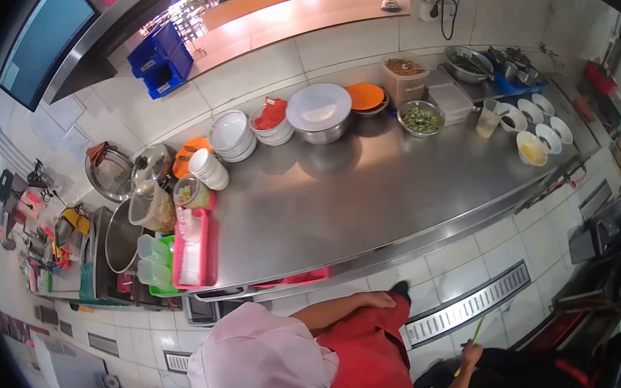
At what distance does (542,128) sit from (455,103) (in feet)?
1.538

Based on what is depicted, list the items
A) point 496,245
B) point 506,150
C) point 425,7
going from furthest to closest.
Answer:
point 496,245
point 506,150
point 425,7

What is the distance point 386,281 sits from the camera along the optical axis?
1.333m

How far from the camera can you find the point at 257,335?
7.35 inches

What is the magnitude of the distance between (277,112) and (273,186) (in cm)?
25.9

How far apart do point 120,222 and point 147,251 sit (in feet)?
1.964

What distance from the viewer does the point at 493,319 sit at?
3.260 ft

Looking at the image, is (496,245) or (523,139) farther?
(496,245)

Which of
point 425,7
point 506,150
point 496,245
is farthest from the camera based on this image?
point 496,245

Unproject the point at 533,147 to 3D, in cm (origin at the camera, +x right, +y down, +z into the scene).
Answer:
(83.4, -17.2, 55.3)

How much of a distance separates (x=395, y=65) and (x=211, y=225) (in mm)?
898

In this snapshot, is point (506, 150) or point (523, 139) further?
point (506, 150)

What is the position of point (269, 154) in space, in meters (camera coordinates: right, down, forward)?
(-0.160, -0.151, 0.890)

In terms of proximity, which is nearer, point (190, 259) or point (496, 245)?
point (190, 259)

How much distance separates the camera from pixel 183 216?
68.6 cm

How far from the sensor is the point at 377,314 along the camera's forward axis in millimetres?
518

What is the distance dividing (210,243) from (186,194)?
19.9cm

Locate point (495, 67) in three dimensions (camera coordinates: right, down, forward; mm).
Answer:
(815, -570, 669)

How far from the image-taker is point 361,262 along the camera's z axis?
0.934 meters

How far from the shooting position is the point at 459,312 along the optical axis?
110.4 cm

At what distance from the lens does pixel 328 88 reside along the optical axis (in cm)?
74.3

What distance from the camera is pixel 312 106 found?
746 millimetres

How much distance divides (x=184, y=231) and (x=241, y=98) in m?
0.533
